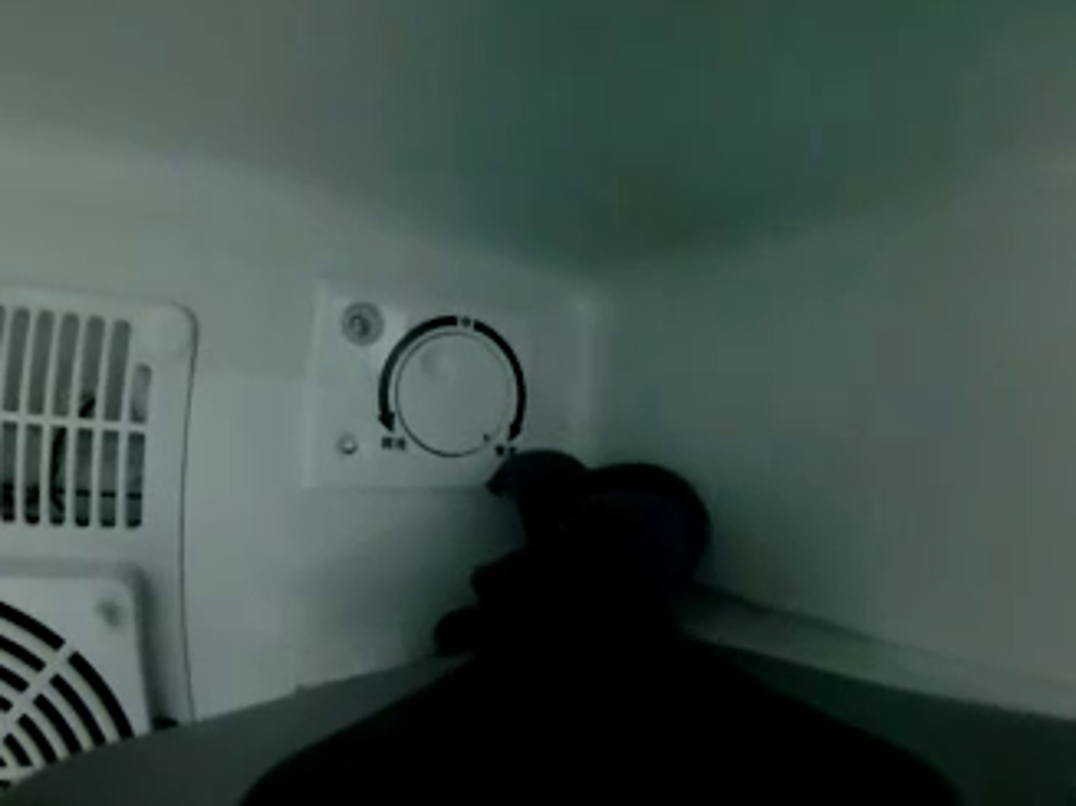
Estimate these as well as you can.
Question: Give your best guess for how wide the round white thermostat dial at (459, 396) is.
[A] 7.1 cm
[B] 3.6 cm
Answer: [B]

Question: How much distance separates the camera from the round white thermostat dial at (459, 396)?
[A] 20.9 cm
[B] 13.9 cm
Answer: [B]

